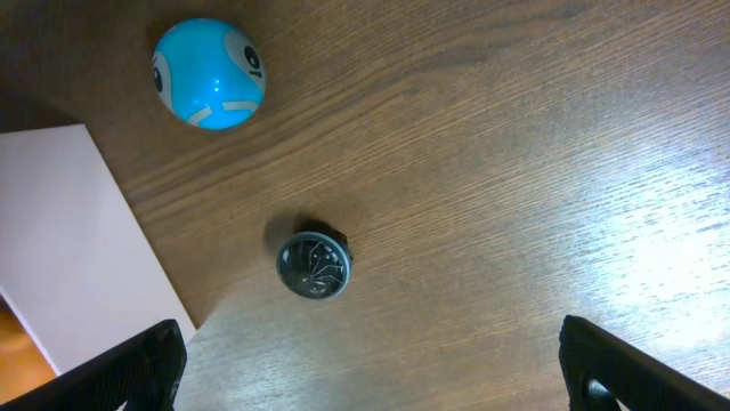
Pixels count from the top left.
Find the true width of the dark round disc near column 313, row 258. Somewhere near 5.2cm.
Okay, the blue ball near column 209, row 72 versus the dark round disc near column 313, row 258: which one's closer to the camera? The blue ball is in front.
